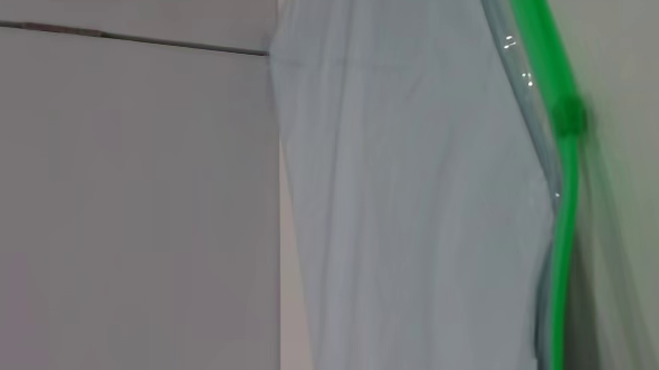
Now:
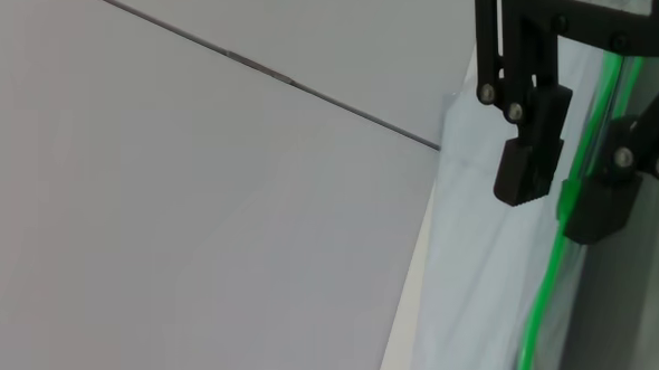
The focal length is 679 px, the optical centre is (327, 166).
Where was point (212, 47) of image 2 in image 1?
[5, 23]
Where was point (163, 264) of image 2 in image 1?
[32, 252]
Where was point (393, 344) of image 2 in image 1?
[283, 250]
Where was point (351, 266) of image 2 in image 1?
[222, 193]
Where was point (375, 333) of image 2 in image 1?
[265, 246]
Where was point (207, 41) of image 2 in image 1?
out of view
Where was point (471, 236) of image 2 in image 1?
[316, 131]
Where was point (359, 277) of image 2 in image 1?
[233, 201]
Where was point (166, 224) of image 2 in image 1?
[21, 213]
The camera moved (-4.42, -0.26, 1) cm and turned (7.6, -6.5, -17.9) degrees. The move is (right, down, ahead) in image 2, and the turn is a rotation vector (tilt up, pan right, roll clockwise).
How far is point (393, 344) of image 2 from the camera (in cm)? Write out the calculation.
Match in image 1: (283, 250)
Lens distortion: small
With the camera's turn undone = (283, 250) rotated by (-7.6, 6.5, 17.9) degrees = (320, 336)
Shift in x = 320 − 393 = -73 px
Pixels from centre = 320 − 327 = -7 px
Depth = (focal length × move right − pixels from centre × move ahead) / shift = (679 × (-4.42) − (-7) × 1) / (-73) = (-3001.18 − (-7)) / (-73) = -2994.18 / (-73) = 41.0 cm
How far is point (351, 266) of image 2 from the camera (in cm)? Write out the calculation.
Match in image 1: (222, 193)
Lens distortion: small
With the camera's turn undone = (222, 193) rotated by (-7.6, 6.5, 17.9) degrees = (281, 260)
Shift in x = 281 − 351 = -70 px
Pixels from centre = 281 − 327 = -46 px
Depth = (focal length × move right − pixels from centre × move ahead) / shift = (679 × (-4.42) − (-46) × 1) / (-70) = (-3001.18 − (-46)) / (-70) = -2955.18 / (-70) = 42.2 cm
